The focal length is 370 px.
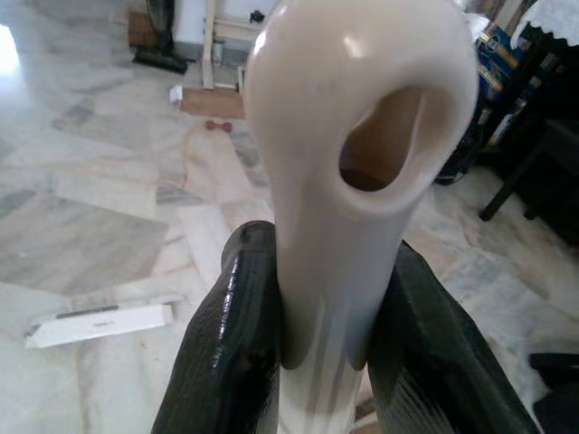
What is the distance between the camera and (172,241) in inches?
40.48

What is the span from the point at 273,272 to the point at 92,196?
1169 millimetres

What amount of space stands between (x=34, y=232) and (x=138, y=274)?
0.297 meters

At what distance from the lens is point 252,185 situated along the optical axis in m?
1.285

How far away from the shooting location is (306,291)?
0.207 ft

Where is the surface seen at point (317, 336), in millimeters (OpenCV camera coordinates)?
(4, 23, 69)

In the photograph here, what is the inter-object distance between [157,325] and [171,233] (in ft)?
0.979

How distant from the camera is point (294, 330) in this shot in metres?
0.070

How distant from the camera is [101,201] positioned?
1.074 meters

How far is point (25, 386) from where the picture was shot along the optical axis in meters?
0.714

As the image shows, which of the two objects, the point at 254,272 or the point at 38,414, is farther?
the point at 38,414

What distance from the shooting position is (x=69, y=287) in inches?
34.05

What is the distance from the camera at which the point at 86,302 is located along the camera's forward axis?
851 millimetres

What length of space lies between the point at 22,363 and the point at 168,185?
0.617 m

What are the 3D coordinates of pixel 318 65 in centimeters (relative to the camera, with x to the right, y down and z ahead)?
(0.3, -2.2, 5.3)

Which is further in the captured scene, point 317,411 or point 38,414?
point 38,414

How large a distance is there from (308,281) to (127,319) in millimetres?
874

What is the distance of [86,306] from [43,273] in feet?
0.463

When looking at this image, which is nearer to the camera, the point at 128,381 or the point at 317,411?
the point at 317,411

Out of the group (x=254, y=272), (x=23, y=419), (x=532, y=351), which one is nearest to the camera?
(x=254, y=272)

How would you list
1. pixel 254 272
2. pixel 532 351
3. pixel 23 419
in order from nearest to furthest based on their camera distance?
pixel 254 272 < pixel 23 419 < pixel 532 351

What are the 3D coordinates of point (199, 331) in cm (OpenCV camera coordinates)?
(-1.6, 2.0, 6.2)

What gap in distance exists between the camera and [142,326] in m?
0.822
